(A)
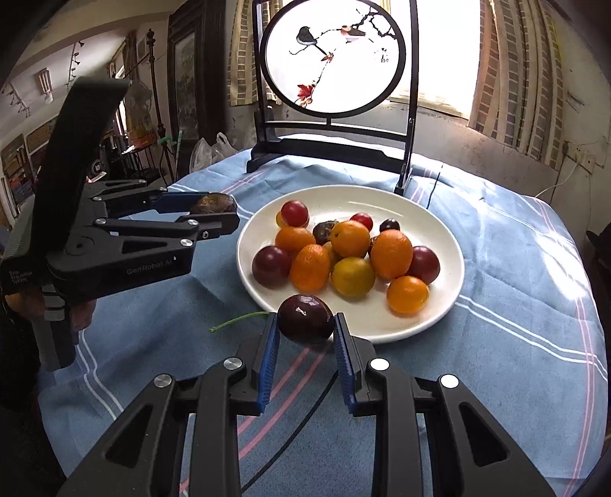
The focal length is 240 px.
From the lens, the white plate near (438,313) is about 169 millimetres away.
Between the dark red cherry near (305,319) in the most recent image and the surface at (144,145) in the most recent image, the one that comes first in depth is the dark red cherry near (305,319) in the most recent image.
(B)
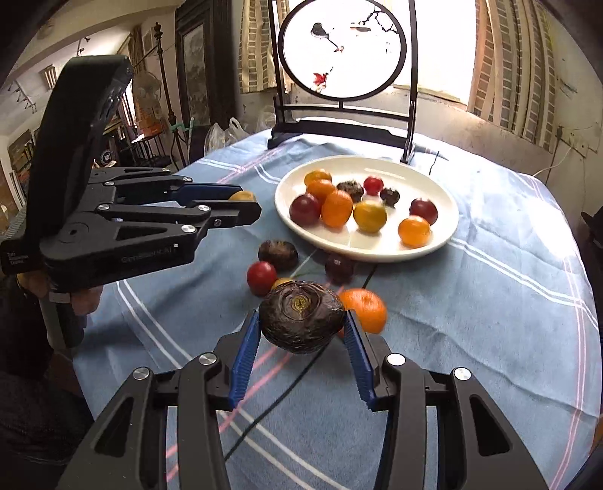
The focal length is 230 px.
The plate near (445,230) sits 245 millimetres from the camera.
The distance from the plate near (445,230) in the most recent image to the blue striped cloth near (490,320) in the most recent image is 122 millimetres.
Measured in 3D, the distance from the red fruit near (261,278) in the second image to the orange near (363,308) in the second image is 100 millimetres.
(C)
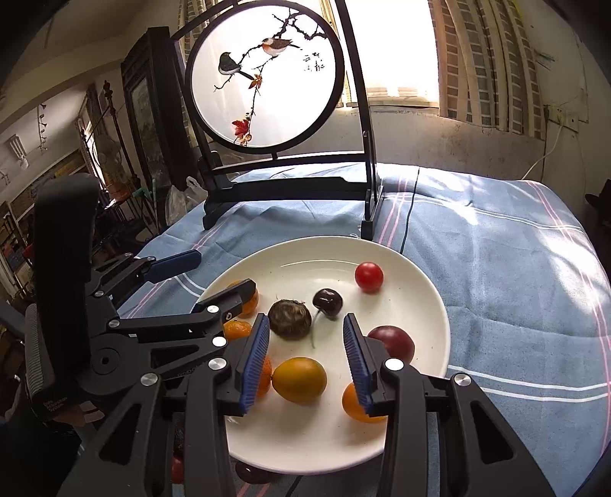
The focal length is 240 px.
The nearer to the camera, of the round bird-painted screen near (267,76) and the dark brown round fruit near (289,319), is the dark brown round fruit.
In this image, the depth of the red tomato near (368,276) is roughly 236 millimetres.
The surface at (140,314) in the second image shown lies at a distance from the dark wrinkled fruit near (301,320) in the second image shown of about 206 millimetres.
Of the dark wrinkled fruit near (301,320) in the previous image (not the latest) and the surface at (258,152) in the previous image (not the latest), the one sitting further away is the surface at (258,152) in the previous image (not the latest).
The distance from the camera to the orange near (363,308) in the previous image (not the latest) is 170 millimetres.
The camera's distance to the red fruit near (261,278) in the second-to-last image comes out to 218 millimetres.
